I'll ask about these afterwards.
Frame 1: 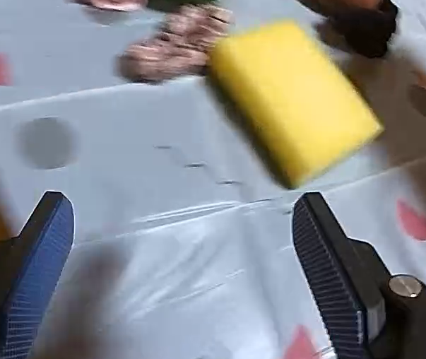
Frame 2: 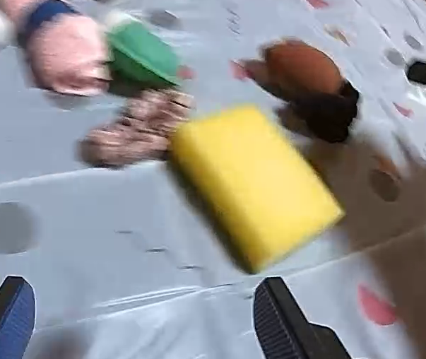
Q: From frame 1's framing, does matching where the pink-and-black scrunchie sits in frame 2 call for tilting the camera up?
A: yes
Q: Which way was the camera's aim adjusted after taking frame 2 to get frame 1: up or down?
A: down
